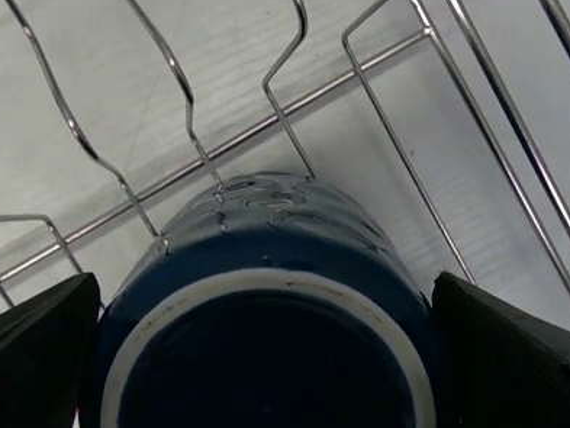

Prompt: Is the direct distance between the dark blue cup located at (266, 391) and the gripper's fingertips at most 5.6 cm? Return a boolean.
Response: True

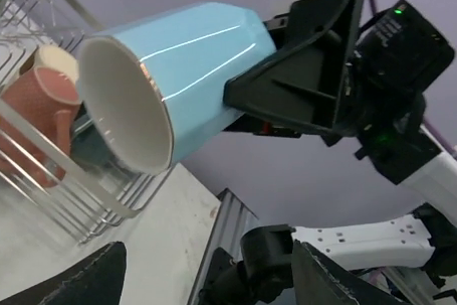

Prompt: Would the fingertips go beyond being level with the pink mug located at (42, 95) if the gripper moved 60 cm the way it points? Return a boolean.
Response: True

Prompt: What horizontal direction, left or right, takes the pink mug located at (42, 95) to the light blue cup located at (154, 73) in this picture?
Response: Right.

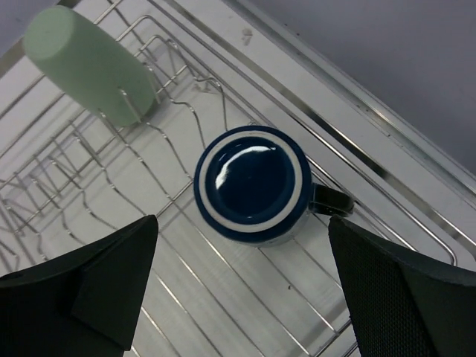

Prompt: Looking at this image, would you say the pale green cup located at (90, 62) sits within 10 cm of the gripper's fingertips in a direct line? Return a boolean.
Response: False

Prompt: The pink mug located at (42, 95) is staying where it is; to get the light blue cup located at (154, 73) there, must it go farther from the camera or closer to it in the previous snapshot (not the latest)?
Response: Farther.

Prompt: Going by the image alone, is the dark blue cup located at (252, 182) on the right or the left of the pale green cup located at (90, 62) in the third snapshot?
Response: Right.

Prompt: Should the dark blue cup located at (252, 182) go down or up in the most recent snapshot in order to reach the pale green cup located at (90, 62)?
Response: Up.

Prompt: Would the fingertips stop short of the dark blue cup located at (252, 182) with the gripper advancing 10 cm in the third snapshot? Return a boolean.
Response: False

